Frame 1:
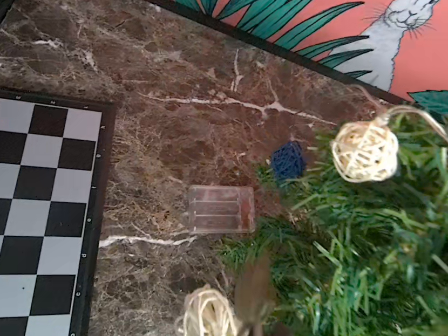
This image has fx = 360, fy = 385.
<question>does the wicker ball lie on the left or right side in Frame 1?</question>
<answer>right</answer>
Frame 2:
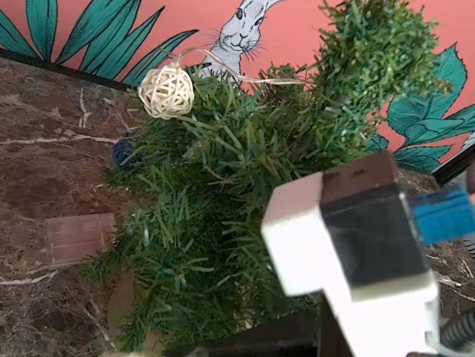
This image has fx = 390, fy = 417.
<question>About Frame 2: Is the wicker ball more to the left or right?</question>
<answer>left</answer>
